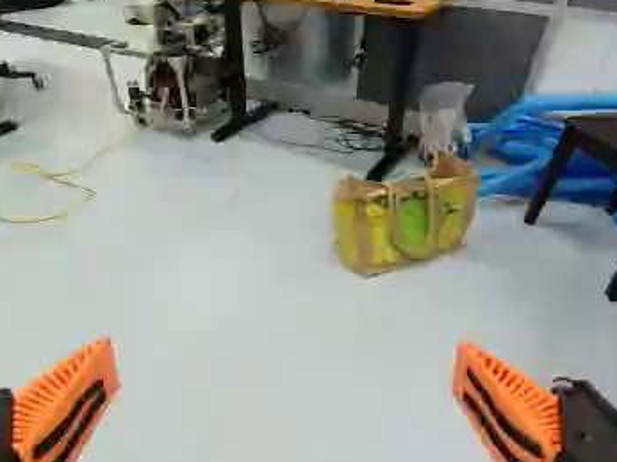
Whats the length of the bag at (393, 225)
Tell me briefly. 49 centimetres.
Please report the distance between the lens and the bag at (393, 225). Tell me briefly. Its depth is about 145 centimetres.
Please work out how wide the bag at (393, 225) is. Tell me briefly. My estimate is 29 centimetres.
